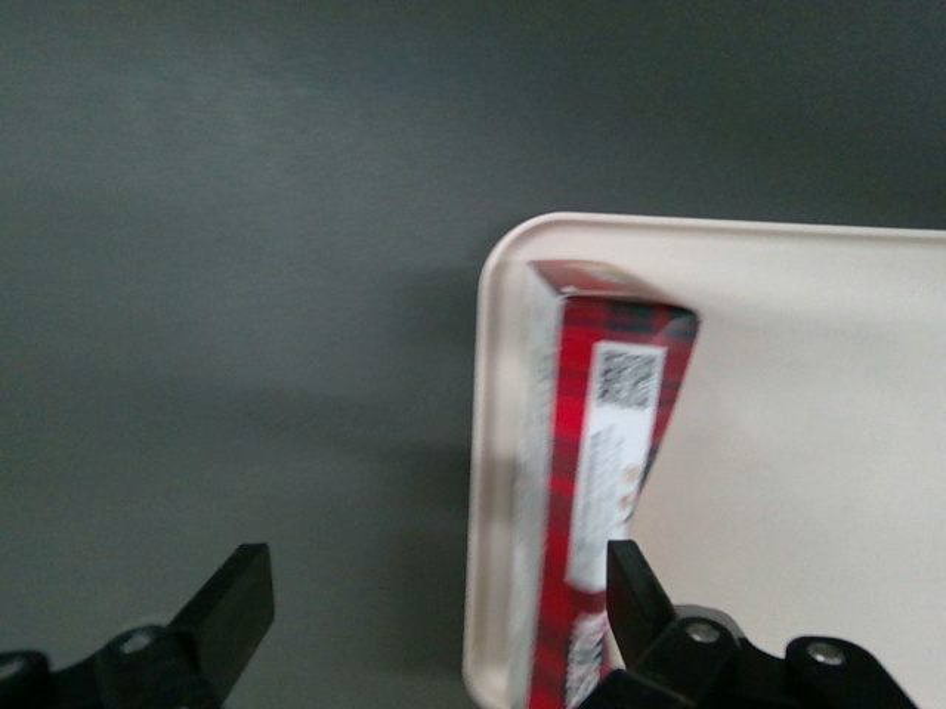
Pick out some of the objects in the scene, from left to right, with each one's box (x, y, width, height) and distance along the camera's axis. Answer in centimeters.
white plastic tray: [464, 214, 482, 495], 28.7 cm
red plaid box: [510, 261, 188, 448], 15.3 cm

